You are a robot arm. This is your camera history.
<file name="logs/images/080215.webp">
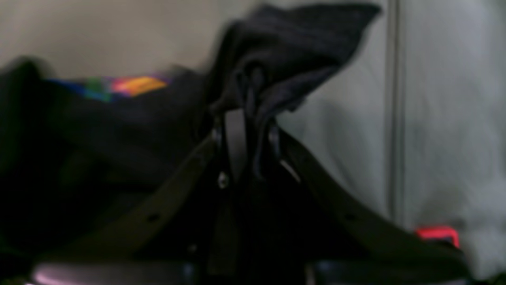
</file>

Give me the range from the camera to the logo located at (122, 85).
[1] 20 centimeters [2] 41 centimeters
1
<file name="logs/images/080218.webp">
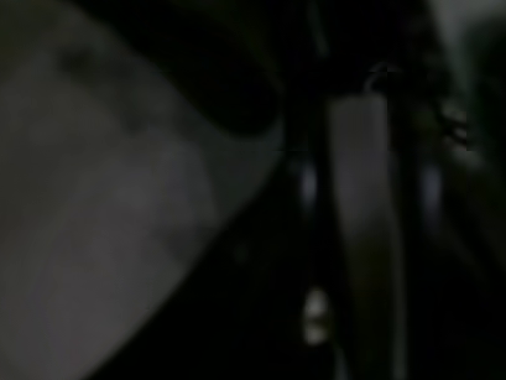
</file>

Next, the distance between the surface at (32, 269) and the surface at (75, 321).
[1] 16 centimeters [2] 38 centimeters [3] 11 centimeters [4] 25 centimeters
3
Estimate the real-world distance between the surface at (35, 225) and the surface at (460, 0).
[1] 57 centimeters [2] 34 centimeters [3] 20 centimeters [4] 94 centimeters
4
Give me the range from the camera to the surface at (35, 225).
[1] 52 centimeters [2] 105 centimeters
2
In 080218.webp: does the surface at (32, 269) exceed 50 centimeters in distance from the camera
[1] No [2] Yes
2
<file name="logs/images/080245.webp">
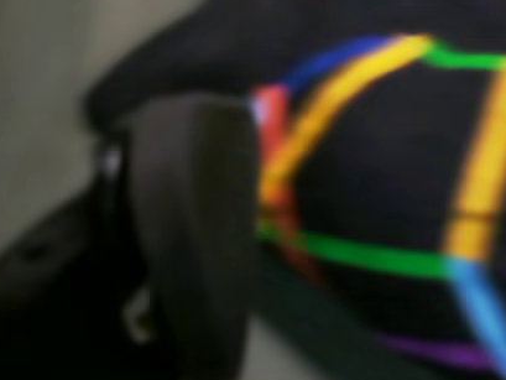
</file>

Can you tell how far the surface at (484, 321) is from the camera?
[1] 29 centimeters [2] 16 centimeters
2
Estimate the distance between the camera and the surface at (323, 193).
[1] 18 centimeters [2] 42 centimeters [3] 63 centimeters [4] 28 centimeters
1
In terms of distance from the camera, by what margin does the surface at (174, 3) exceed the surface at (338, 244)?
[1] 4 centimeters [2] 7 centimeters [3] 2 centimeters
2
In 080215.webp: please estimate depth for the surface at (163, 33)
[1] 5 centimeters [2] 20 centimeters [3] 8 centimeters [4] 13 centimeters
2
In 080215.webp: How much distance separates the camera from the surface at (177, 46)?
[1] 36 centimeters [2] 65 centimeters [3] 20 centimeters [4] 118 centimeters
3
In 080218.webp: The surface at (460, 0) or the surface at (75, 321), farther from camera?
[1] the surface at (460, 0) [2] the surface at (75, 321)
2
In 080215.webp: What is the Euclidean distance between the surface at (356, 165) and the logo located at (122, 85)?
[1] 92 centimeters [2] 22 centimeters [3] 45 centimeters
2
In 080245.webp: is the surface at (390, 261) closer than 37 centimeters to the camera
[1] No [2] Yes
2
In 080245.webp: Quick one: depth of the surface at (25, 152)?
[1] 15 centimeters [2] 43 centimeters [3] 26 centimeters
3
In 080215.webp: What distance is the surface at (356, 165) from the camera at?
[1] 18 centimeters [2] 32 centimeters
1
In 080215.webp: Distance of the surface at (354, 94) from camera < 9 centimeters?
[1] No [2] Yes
1
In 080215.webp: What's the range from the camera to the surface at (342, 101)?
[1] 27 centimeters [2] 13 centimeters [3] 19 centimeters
3
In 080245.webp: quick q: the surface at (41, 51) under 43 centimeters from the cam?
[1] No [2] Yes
2
